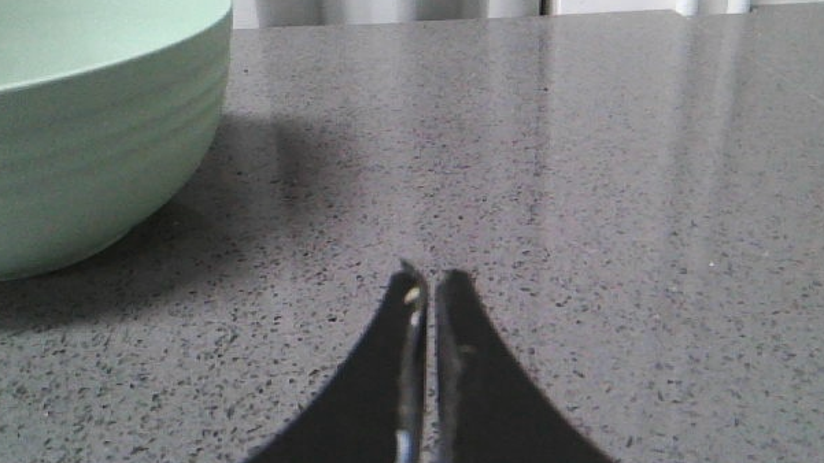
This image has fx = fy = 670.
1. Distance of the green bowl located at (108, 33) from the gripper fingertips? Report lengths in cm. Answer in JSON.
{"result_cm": 32.0}
